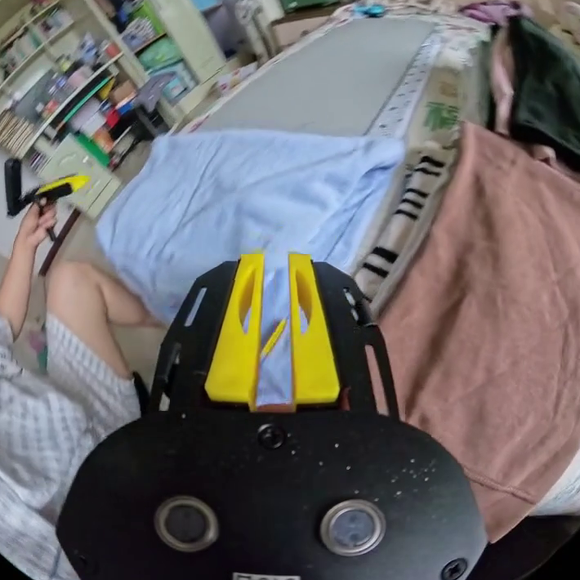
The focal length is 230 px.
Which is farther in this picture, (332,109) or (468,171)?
(332,109)

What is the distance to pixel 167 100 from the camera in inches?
61.64

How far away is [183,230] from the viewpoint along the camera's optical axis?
1.208 feet

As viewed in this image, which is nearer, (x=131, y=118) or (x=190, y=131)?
(x=190, y=131)

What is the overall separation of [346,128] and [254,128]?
20.7cm

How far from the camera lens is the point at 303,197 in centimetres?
31.4

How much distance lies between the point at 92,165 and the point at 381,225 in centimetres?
240.8

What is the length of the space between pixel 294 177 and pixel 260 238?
11.2 centimetres

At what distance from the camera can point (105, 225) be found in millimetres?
436

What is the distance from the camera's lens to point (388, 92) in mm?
374

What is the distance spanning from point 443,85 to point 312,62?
1.421 feet

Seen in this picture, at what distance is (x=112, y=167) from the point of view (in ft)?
5.743

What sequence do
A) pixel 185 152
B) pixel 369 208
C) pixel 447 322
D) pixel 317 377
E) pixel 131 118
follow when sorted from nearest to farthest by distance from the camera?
pixel 317 377 < pixel 447 322 < pixel 369 208 < pixel 185 152 < pixel 131 118

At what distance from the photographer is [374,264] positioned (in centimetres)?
28.4

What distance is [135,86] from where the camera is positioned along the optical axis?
4.102 ft

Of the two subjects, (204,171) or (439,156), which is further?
(204,171)

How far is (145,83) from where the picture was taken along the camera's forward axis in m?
1.098

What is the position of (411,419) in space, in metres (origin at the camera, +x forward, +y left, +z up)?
(0.201, -0.124, -0.134)

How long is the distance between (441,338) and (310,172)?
0.282 metres

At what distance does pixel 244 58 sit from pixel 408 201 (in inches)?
121.70

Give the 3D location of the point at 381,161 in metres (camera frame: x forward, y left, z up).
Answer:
(0.300, -0.144, 0.190)

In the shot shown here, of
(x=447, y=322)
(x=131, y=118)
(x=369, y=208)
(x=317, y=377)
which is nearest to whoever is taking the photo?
(x=317, y=377)

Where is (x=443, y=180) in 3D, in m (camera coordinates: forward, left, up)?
(0.252, -0.213, 0.139)
